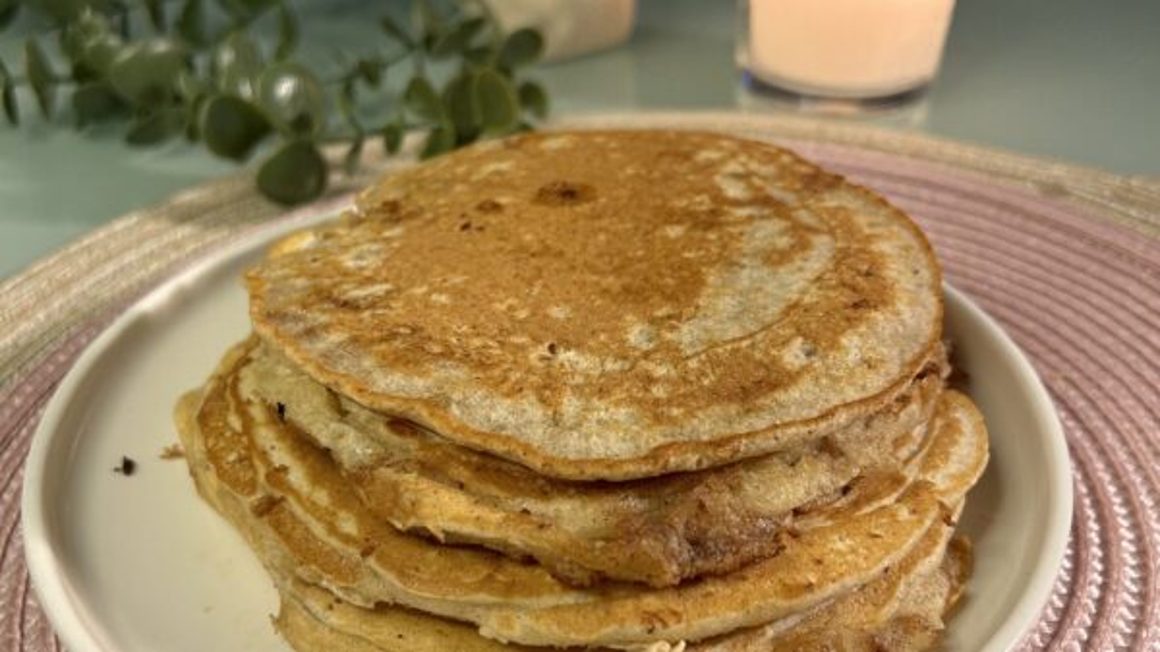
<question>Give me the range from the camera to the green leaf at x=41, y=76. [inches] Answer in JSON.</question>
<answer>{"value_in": 22.2}</answer>
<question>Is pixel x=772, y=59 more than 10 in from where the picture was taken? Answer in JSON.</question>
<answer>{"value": true}</answer>
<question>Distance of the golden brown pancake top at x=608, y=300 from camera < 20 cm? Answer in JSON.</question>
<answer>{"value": false}</answer>
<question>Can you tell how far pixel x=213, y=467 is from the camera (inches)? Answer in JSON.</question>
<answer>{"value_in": 14.6}</answer>
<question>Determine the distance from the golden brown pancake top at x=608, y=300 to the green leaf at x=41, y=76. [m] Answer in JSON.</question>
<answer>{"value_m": 0.256}</answer>
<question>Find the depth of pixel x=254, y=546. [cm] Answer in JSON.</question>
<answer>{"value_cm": 36.1}</answer>
